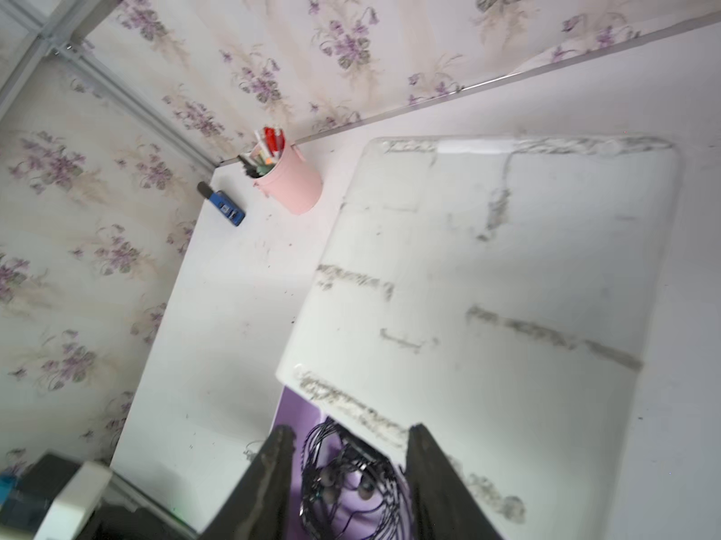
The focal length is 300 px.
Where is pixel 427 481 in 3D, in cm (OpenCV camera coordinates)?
(1.6, 4.7, 7.4)

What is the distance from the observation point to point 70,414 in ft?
1.940

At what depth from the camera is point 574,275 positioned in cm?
15.2

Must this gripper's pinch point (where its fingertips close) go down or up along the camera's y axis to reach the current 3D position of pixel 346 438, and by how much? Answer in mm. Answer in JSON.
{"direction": "down", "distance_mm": 74}

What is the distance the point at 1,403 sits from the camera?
0.508 metres

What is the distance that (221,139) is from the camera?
2.517 ft

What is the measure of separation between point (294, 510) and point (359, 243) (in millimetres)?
217

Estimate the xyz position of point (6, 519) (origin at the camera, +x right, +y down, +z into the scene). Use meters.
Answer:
(-0.251, 0.164, 0.200)

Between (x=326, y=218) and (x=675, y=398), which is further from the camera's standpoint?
(x=326, y=218)

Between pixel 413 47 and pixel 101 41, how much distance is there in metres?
0.620

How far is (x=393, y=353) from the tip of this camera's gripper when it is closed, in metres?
0.088

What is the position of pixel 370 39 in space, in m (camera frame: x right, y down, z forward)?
(0.015, -0.358, 0.505)

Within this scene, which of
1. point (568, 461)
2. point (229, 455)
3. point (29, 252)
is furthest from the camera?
point (29, 252)

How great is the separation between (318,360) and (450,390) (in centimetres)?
8.6

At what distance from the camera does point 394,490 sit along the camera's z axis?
0.727ft

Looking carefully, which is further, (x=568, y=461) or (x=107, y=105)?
(x=107, y=105)

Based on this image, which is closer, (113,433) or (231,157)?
(113,433)

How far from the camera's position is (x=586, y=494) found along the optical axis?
13.0 centimetres

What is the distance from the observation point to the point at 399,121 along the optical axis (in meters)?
0.567

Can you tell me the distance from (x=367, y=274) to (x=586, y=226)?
0.390ft

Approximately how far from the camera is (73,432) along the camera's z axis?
1.950ft

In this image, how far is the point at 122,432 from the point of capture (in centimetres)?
61.4

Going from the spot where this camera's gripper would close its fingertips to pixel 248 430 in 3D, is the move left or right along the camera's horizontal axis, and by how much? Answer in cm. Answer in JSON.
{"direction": "left", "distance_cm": 17.5}

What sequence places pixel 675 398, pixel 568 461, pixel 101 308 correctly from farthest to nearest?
1. pixel 101 308
2. pixel 675 398
3. pixel 568 461

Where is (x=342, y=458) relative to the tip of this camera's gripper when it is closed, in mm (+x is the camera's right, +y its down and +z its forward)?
(-10, 87, 141)

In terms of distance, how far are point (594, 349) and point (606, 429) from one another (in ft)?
0.099

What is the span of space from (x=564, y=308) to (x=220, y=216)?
0.744 meters
